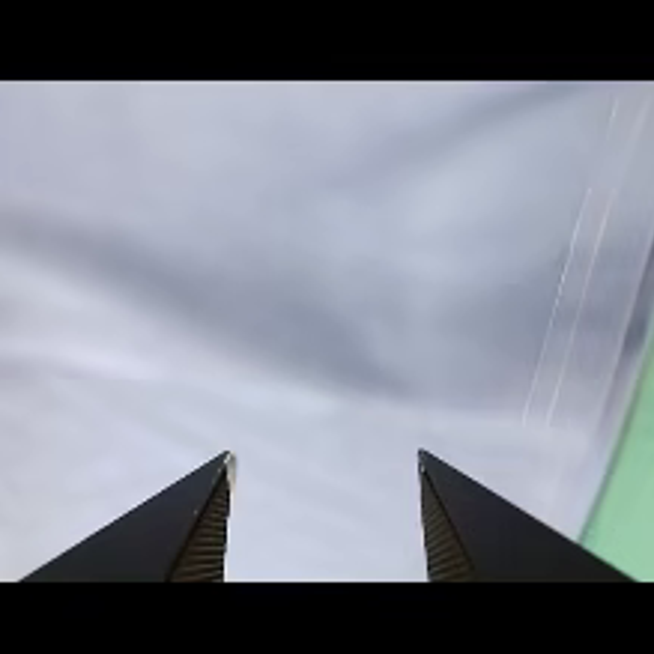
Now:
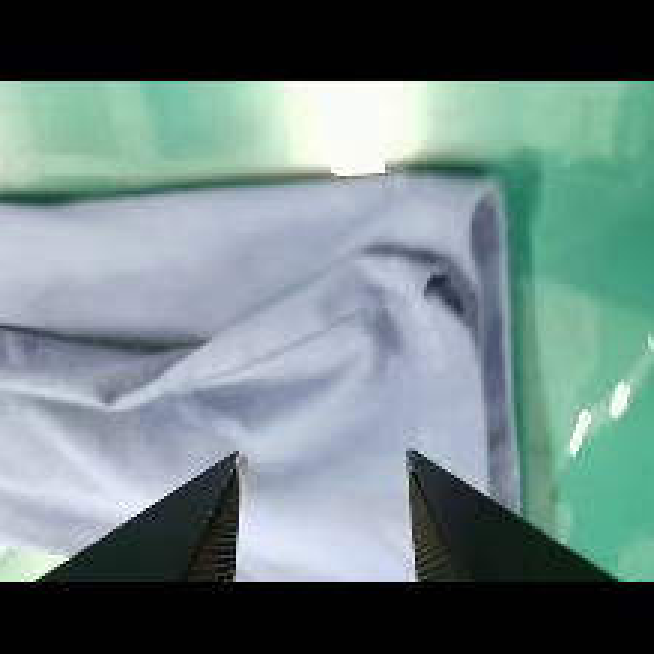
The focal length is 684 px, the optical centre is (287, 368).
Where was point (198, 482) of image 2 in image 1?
on the gripper
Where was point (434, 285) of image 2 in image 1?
moved
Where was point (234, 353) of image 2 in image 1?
moved
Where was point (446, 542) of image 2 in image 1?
on the gripper
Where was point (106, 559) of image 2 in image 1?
on the gripper
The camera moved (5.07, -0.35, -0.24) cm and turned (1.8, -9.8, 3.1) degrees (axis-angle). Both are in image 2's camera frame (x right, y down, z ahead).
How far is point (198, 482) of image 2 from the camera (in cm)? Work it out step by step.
Match in image 1: it moves with the camera, so can't triangulate
Estimated depth ≈ 14.7 cm
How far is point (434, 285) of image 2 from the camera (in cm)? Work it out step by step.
Match in image 1: it moved, so can't triangulate
Estimated depth ≈ 24.1 cm
